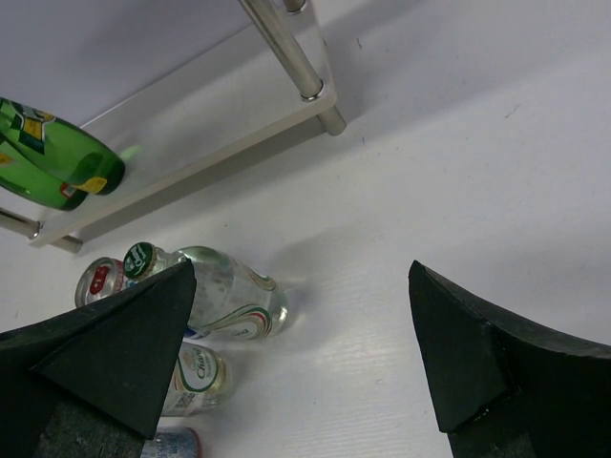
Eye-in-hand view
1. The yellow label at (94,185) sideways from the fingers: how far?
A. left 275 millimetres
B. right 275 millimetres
A. left 275 millimetres
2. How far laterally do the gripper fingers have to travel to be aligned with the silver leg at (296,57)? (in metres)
Left 0.013 metres.
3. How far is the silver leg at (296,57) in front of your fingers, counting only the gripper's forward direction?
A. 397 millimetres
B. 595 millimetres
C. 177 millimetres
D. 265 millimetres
D. 265 millimetres
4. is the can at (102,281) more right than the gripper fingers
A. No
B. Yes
A. No
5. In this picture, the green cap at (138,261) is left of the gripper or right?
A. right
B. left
B. left
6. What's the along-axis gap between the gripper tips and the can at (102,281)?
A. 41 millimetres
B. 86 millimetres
B. 86 millimetres
